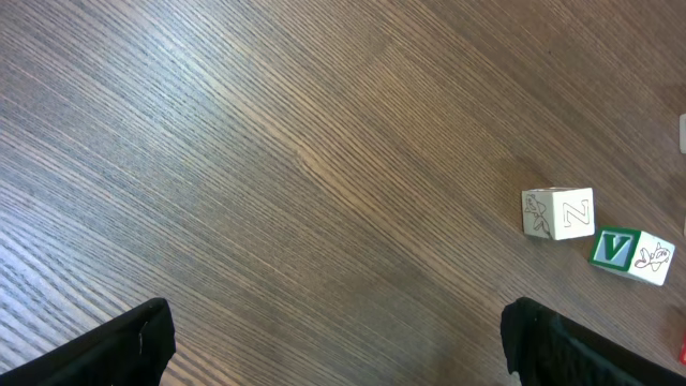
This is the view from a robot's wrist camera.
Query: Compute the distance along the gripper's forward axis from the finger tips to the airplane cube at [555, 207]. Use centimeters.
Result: roughly 12 cm
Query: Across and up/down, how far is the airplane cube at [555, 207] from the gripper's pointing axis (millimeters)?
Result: right by 129 mm, down by 28 mm
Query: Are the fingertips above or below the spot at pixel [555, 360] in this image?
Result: above
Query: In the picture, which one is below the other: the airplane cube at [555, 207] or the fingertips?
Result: the fingertips
